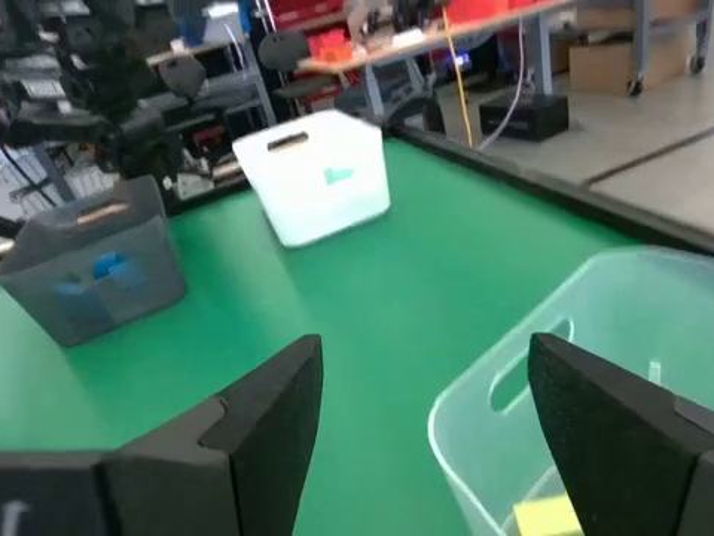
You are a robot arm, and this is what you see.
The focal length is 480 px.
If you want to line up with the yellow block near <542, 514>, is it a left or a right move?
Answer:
Right
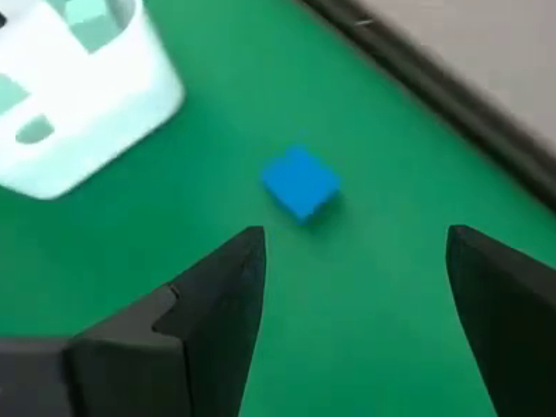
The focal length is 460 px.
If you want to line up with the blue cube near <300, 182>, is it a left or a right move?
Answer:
Left
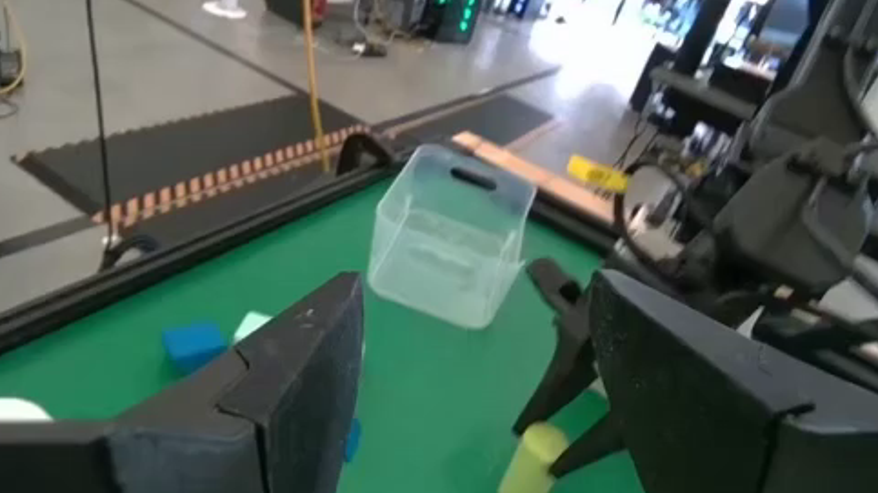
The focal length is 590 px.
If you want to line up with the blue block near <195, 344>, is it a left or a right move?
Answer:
Left
